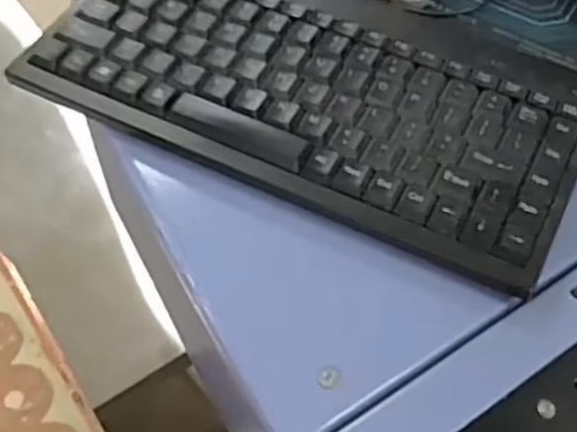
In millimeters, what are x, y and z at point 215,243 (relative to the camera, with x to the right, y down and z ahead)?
(-33, 13, 345)

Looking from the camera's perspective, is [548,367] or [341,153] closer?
[548,367]

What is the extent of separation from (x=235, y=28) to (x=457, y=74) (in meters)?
0.126

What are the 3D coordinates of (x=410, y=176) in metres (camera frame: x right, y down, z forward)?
(0.060, -0.019, 0.354)

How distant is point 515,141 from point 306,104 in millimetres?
110

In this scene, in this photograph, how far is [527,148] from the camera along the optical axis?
0.360 meters

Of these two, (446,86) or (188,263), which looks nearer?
(188,263)

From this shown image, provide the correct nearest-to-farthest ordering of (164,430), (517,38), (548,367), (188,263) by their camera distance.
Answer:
(548,367), (188,263), (517,38), (164,430)

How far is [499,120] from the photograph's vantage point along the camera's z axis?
37.1cm

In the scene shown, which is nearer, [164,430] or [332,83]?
[332,83]

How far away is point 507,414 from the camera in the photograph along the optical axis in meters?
0.301

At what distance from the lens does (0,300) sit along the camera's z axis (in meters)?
0.641

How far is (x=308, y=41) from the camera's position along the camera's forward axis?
1.332 feet

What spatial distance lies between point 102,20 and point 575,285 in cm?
29.2

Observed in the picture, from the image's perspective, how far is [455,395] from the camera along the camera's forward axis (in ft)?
1.003

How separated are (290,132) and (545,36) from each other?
7.61 inches

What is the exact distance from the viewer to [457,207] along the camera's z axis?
0.342 metres

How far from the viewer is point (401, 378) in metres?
0.312

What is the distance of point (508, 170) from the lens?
13.89 inches

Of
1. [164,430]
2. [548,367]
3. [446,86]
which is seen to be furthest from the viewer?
[164,430]

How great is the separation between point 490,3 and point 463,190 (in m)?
0.180

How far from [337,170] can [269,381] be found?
109 mm

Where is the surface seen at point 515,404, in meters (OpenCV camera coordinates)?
(0.098, 0.082, 0.303)
